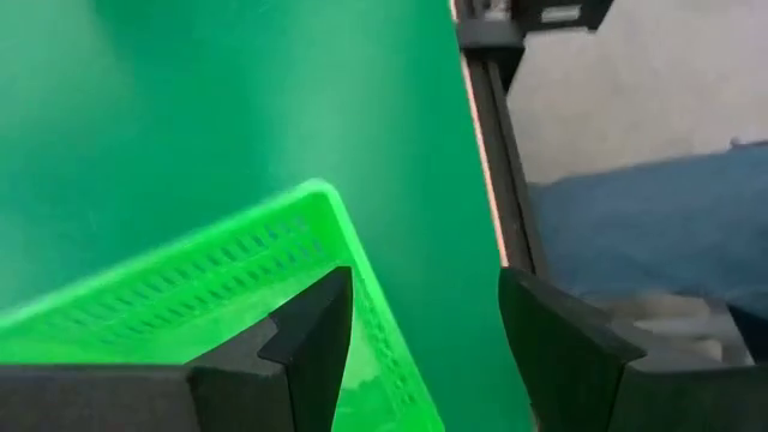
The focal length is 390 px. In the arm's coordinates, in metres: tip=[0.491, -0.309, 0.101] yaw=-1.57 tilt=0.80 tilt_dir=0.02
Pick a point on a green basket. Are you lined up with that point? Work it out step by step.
Green basket: at (161, 307)
Where the gripper would land if it went straight down: (411, 338)
Error right in the image ≈ -0.118 m
Error up in the image ≈ 0.011 m
Image right, in the arm's axes = (cos(yaw), sin(yaw)) = (cos(-1.57), sin(-1.57)) = (0.001, -1.000)
Image up, in the arm's axes = (-sin(yaw), cos(yaw)) = (1.000, 0.001)
Move = error right · image right + error up · image up = -0.118 · (0.001, -1.000) + 0.011 · (1.000, 0.001) = (0.011, 0.118) m
Target = tip + move = (0.491, -0.309) + (0.011, 0.118) = (0.502, -0.191) m
Distance to move = √(0.011² + 0.118²) = 0.119 m
Lined up (within 0.02 m)? 0.119 ≥ 0.02, so no
